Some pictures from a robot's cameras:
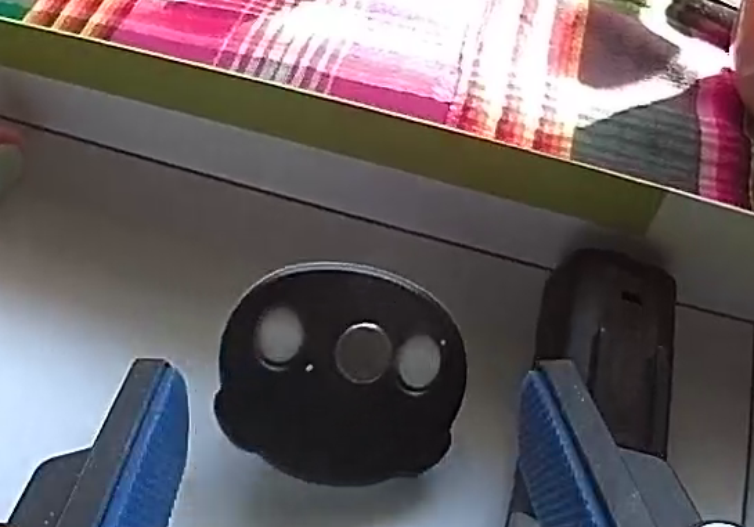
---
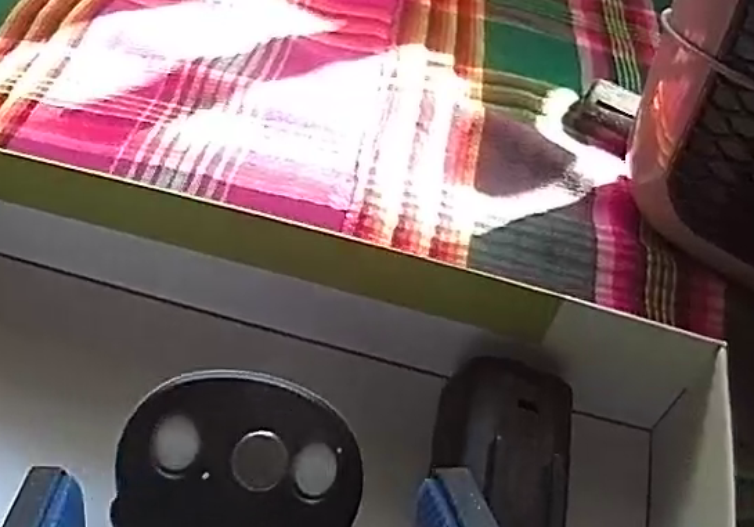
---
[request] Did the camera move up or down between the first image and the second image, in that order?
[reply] up
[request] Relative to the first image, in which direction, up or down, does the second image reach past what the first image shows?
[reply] up
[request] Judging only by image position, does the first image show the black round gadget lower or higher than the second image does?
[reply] higher
